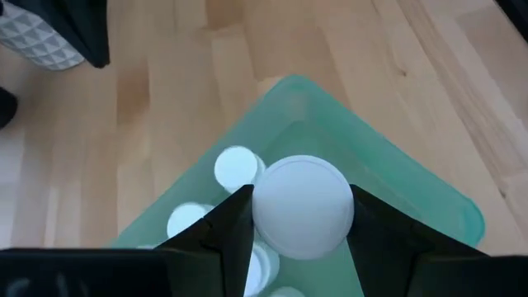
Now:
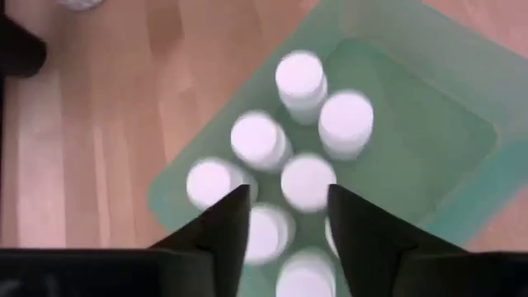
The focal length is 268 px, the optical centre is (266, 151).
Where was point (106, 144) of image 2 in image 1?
[61, 205]
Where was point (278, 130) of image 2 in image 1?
hidden
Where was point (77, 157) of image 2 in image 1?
[28, 216]
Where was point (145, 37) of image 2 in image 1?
[113, 101]
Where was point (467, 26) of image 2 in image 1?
[399, 119]
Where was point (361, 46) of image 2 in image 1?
[308, 129]
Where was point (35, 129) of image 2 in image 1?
out of view
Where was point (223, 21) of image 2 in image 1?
[187, 93]
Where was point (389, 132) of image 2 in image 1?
hidden
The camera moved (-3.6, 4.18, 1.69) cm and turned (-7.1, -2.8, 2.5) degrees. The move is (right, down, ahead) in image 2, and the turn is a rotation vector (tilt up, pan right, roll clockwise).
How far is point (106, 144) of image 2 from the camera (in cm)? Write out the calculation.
Same point in image 1: (61, 205)
Lens distortion: small
With the camera's turn undone = (61, 205) rotated by (7.1, 2.8, -2.5) degrees = (86, 178)
Disparity in y = 178 − 144 = 34 px
Pixels from centre = 178 − 151 = 27 px
Depth = (focal length × move down − pixels from centre × move ahead) / disparity = (268 × 4.18 − 27 × 1.69) / 34 = (1120.24 − 45.63) / 34 = 1074.61 / 34 = 31.6 cm
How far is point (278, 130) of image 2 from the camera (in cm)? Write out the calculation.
Same point in image 1: hidden, so can't triangulate
Depth by eye ≈ 19.4 cm
